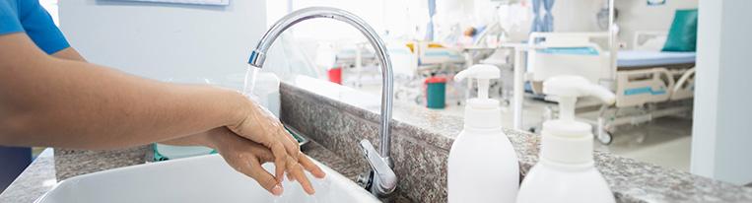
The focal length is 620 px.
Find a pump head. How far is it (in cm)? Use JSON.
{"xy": [566, 127], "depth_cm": 55.5}
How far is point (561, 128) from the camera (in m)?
0.556
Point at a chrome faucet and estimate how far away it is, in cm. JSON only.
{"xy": [375, 159], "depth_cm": 93.2}
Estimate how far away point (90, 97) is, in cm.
59.2
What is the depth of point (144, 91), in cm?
62.5
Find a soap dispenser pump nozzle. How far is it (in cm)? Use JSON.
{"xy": [481, 77], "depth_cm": 71.9}
